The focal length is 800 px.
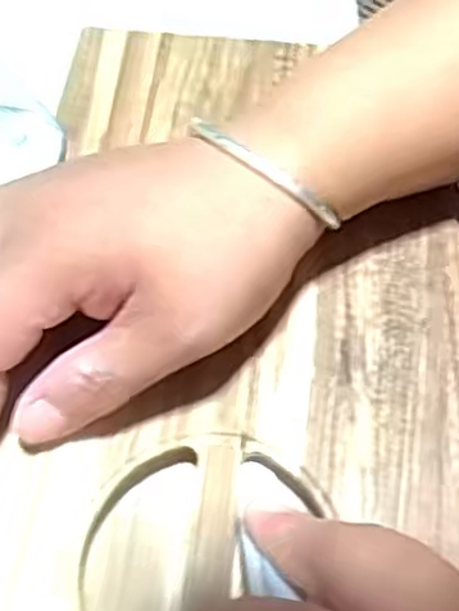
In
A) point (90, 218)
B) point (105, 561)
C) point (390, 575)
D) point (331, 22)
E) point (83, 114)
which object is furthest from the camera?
point (331, 22)

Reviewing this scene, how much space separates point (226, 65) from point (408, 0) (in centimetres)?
9.1

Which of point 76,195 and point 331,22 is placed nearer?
point 76,195

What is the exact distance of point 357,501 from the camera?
0.776ft

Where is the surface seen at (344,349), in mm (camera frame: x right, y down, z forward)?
(37, 14, 258)

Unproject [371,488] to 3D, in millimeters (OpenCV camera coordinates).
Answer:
(42, 54, 238)

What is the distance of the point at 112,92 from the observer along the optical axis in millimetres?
319

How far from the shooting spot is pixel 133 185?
219 mm

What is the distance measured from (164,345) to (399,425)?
80 mm

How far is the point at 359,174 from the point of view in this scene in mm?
234

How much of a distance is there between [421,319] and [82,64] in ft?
0.567

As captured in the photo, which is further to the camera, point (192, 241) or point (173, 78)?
point (173, 78)

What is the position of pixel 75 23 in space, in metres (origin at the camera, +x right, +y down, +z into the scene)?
(-0.072, -0.131, 0.365)

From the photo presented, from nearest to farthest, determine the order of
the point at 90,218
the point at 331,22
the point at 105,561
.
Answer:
the point at 90,218
the point at 105,561
the point at 331,22

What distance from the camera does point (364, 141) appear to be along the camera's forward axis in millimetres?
231

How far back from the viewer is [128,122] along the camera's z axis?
1.017 ft

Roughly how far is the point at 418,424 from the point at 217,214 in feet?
0.300

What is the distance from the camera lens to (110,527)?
0.240m

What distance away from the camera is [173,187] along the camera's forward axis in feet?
0.721

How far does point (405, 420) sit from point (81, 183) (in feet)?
0.396

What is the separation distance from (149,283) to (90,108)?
12.9cm

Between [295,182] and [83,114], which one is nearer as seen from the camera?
[295,182]

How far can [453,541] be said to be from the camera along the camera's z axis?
0.230 meters
